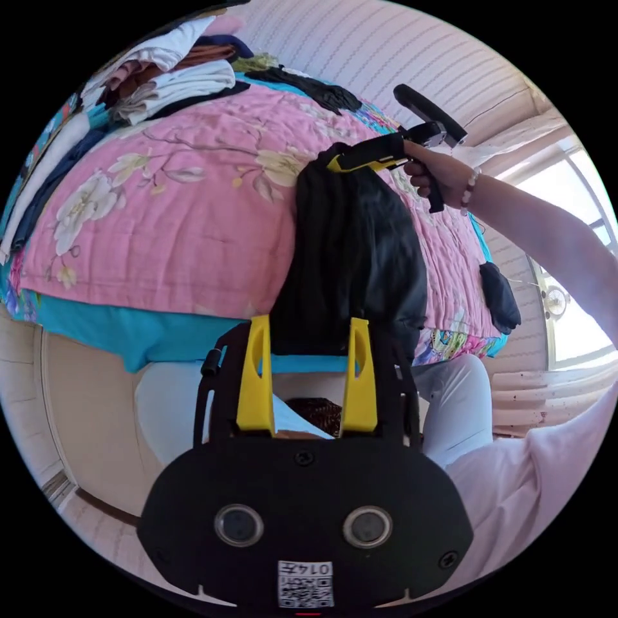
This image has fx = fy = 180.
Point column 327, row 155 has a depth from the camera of 8.0 inches.
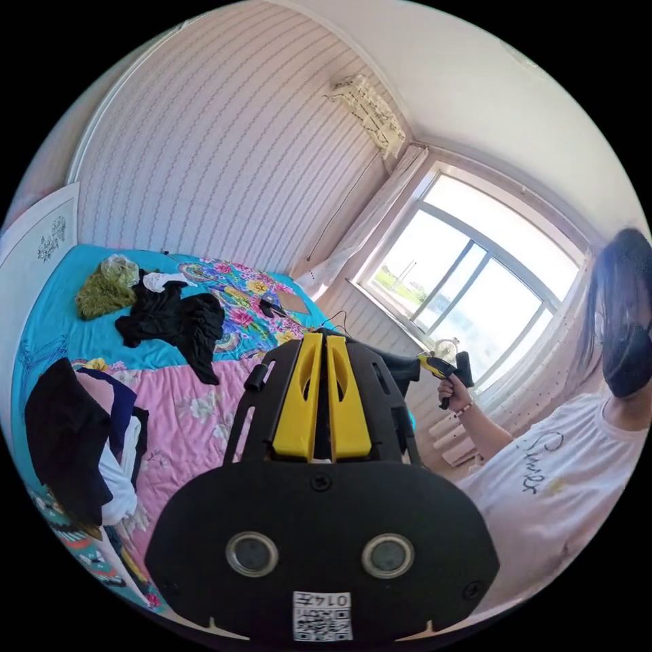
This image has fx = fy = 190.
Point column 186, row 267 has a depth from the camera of 47.3 inches.
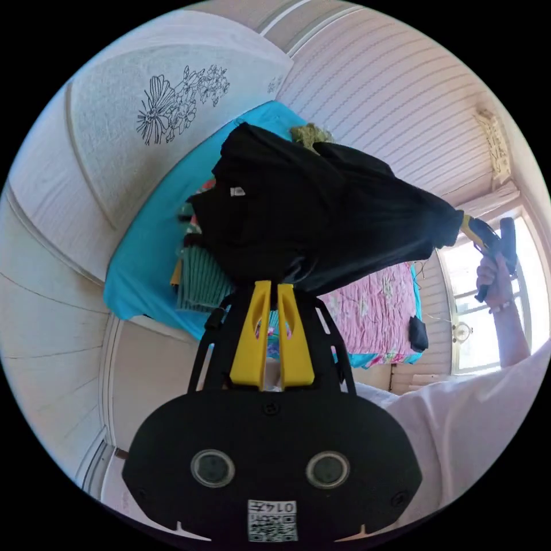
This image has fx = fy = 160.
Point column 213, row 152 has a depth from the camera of 18.5 inches.
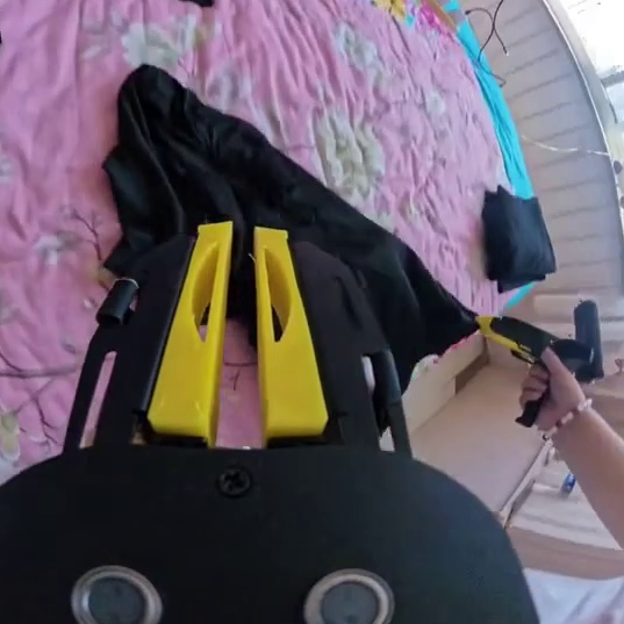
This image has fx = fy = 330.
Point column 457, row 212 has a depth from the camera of 28.7 inches.
